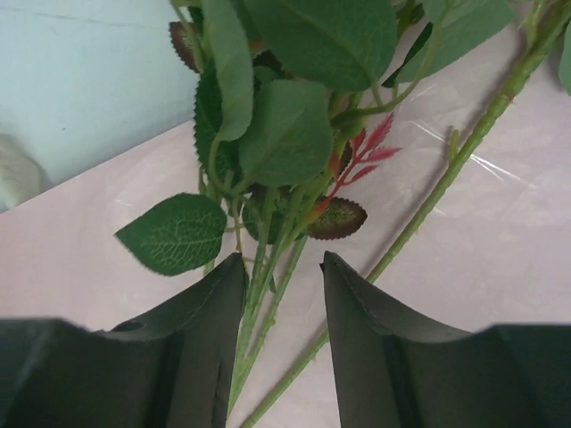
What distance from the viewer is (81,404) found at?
41 mm

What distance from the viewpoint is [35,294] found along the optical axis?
0.779 feet

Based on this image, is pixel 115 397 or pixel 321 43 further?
pixel 321 43

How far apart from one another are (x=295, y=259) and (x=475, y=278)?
9.5cm

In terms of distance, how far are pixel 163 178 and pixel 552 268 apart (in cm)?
20.6

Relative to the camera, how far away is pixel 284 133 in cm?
10.0

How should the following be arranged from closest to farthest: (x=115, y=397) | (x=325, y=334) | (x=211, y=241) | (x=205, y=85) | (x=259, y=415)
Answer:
(x=115, y=397), (x=205, y=85), (x=211, y=241), (x=325, y=334), (x=259, y=415)

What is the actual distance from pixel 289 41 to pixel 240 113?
0.079ft

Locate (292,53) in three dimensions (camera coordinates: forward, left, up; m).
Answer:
(0.094, -0.002, 0.045)

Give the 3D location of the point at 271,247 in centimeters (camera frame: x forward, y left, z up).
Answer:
(15.3, 0.7, -1.3)

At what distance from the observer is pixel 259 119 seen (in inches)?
4.05

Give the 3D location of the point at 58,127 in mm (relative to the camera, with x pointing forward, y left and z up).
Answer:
(193, 128, 51)

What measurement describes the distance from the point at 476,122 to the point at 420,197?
41 millimetres

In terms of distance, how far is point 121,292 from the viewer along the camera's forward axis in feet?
0.731

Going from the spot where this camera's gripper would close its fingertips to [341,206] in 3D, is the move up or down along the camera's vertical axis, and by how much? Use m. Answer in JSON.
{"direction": "up", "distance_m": 0.023}

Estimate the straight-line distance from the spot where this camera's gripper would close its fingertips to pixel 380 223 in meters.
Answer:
0.060

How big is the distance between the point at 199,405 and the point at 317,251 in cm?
12.0

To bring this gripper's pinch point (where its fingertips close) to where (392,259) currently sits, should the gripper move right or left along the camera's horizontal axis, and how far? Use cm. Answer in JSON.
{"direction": "right", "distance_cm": 5.6}

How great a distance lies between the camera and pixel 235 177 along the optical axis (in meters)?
0.123

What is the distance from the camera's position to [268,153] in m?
0.107

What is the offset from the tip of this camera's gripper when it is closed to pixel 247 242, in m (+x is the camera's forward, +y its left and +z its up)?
(0.036, 0.019, 0.005)

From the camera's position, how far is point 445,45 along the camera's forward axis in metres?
0.108

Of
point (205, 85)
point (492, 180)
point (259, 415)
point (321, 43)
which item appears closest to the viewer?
point (321, 43)

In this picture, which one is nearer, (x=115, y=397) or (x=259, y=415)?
(x=115, y=397)

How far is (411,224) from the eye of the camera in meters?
0.171

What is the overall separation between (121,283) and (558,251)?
0.246 m

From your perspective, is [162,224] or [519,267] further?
[519,267]
